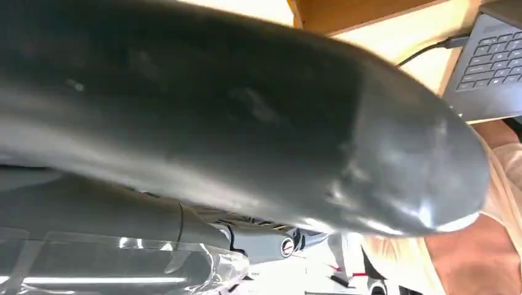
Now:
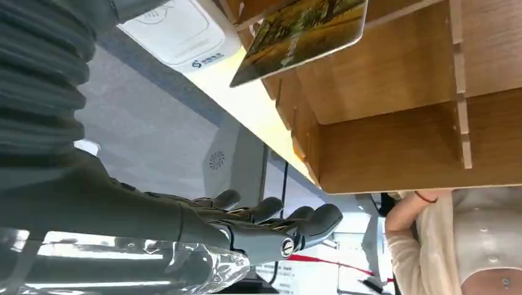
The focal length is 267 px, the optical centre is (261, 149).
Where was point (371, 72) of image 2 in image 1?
out of view
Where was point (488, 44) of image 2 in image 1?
out of view
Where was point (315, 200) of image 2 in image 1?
hidden
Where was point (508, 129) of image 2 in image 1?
out of view
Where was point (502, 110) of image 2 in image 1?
out of view
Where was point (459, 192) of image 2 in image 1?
hidden
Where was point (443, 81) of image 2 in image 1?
out of view
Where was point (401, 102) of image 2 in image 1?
out of view
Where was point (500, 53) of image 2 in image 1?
out of view
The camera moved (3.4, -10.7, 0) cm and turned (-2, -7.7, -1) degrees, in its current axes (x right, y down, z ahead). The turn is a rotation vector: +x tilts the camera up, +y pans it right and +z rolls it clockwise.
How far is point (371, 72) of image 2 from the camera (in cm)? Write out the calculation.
In image 1: out of view, so can't triangulate
Estimated depth ≈ 18.7 cm
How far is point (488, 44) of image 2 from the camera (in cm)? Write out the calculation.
In image 1: out of view, so can't triangulate
Estimated depth ≈ 15.5 cm
